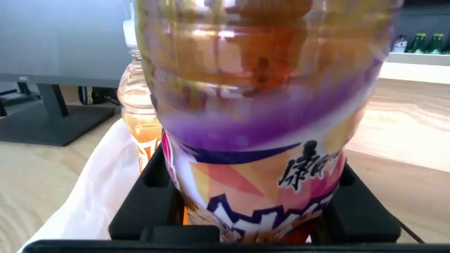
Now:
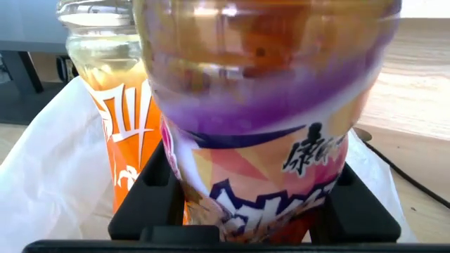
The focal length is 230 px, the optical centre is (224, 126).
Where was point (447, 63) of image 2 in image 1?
[404, 102]
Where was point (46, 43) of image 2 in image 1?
[76, 77]
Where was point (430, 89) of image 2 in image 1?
[393, 121]
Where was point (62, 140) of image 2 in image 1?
[105, 167]
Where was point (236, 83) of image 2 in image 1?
moved
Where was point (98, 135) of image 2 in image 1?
[126, 162]
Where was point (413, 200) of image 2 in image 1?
hidden
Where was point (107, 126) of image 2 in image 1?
[142, 161]
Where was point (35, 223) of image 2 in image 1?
[89, 226]
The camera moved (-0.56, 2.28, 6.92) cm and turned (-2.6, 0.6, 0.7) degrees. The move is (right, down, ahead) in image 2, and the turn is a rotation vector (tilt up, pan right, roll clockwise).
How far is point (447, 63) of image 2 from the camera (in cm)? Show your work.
In image 1: (404, 102)
Lens distortion: small
Corrected for the turn = (404, 102) rotated by (2.6, -0.6, -0.7) degrees = (401, 89)
Parallax in x = 401 - 447 = -46 px
Pixels from centre = 401 - 224 = 177 px
Depth = (focal length · move right - pixels from centre · move ahead) / parallax = (230 · (-0.56) - 177 · 6.92) / (-46) = (-128.8 - 1224.84) / (-46) = -1353.64 / (-46) = 29.4 cm
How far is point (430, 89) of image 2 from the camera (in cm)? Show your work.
In image 1: (393, 121)
Lens distortion: small
Corrected for the turn = (393, 121) rotated by (2.6, -0.6, -0.7) degrees = (390, 109)
Parallax in x = 390 - 430 = -40 px
Pixels from centre = 390 - 224 = 166 px
Depth = (focal length · move right - pixels from centre · move ahead) / parallax = (230 · (-0.56) - 166 · 6.92) / (-40) = (-128.8 - 1148.72) / (-40) = -1277.52 / (-40) = 31.9 cm
